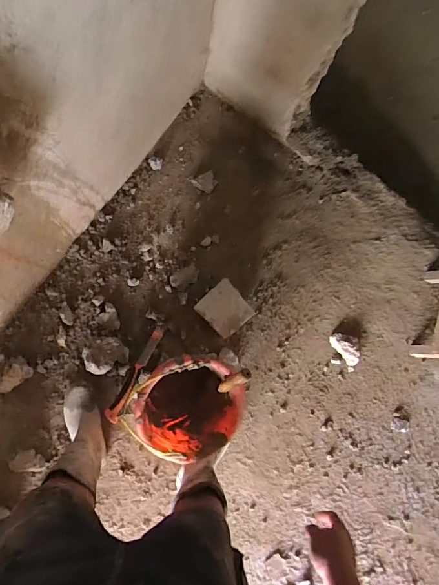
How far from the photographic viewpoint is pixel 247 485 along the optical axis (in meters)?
1.198

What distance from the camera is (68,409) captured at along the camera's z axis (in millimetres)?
1114

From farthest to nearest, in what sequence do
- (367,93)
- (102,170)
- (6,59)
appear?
(367,93) → (102,170) → (6,59)

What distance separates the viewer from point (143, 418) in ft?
3.193

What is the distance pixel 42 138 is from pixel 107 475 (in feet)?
3.084

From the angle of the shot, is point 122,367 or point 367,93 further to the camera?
point 367,93

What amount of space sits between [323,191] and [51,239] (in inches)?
34.88

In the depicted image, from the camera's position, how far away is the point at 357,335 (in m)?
1.317

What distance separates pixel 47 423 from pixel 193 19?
1.153m

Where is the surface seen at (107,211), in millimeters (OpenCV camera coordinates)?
(-354, -256, 1210)

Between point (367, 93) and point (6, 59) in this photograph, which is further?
point (367, 93)

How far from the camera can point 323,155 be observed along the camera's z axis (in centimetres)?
130.7

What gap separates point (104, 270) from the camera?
1.191 meters

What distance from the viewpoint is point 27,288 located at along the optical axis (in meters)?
1.091

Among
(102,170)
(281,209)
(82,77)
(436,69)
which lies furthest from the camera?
(436,69)

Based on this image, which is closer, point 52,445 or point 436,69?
point 52,445

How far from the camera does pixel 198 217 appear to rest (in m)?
1.248

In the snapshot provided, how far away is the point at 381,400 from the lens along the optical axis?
1291 mm

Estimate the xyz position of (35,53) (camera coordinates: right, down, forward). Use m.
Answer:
(-0.271, -0.352, 0.564)

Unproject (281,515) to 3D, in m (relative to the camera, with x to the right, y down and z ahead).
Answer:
(0.195, 0.705, 1.210)

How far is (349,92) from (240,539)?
6.765ft

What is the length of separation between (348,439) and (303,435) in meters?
0.155

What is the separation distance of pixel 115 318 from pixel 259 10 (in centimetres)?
91.1
